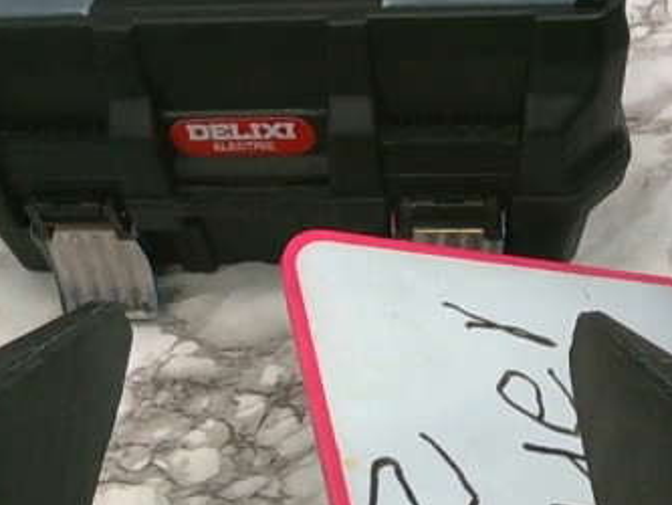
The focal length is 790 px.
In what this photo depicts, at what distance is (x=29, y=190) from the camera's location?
1.527ft

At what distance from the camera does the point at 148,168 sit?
1.434ft

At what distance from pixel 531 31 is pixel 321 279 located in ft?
0.52

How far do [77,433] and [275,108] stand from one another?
307 mm

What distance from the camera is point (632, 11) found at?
2.264 ft

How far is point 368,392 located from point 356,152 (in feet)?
0.48

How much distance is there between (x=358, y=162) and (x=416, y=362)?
12.8 cm

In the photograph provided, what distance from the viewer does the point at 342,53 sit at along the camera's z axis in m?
0.39

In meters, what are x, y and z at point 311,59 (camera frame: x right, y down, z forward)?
(-0.012, -0.097, 0.398)

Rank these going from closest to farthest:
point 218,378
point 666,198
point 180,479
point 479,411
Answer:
point 479,411 < point 180,479 < point 218,378 < point 666,198

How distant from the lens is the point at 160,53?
0.41 meters

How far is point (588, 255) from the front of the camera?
1.743 ft

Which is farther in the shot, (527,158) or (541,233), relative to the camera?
(541,233)

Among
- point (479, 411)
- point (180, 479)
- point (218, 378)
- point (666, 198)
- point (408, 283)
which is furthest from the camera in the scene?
point (666, 198)

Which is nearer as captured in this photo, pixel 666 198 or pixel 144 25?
pixel 144 25

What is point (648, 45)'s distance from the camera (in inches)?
25.92

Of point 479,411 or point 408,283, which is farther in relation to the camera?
point 408,283

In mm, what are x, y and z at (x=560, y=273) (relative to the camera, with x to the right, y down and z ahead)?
(122, 11, 426)

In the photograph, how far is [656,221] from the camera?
54.4cm

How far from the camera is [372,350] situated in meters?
0.33

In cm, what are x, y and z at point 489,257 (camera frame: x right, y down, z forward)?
(8.0, 0.3, 40.9)

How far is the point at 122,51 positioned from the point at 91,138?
2.33 inches

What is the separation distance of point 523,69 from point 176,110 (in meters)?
0.18
